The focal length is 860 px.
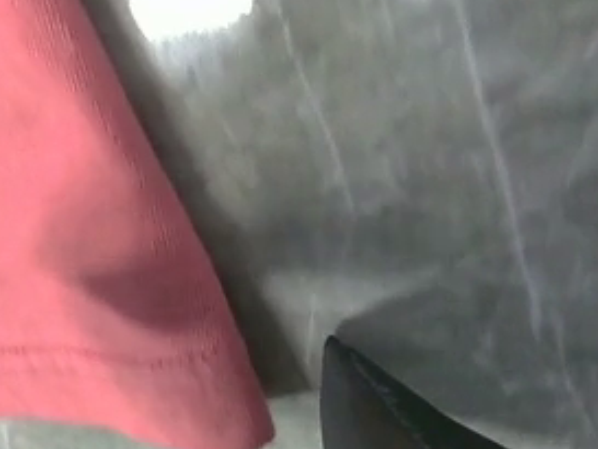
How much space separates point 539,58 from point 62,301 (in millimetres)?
95

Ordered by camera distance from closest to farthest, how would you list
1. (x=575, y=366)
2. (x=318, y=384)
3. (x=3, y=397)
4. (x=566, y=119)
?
1. (x=566, y=119)
2. (x=575, y=366)
3. (x=318, y=384)
4. (x=3, y=397)

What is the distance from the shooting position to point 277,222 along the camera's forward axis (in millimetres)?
138

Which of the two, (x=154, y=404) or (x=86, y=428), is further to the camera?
(x=86, y=428)

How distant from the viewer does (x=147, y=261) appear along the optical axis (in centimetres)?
14.5

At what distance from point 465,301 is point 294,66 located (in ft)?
0.142

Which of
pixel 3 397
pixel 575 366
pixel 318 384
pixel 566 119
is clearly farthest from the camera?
pixel 3 397

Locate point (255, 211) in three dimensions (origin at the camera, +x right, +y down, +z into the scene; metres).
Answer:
(-0.007, -0.002, 0.138)

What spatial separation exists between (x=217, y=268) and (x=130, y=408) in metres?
0.038

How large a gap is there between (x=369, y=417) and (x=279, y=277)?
0.126ft

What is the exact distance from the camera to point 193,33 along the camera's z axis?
4.89 inches

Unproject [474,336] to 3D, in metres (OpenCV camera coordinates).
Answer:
(0.026, 0.017, 0.136)

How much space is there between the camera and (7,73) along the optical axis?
0.134 meters

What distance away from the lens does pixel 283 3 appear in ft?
0.383

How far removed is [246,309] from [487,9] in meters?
0.068

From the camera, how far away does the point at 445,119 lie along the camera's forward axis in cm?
11.8

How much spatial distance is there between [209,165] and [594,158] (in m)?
0.056

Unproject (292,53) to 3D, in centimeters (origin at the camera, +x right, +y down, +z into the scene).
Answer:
(-0.1, -2.3, 12.0)

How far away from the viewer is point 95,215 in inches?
5.64

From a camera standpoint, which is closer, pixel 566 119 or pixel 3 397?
pixel 566 119

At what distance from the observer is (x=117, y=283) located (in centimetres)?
15.0

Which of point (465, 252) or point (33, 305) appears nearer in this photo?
point (465, 252)

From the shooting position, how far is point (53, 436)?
0.202 metres
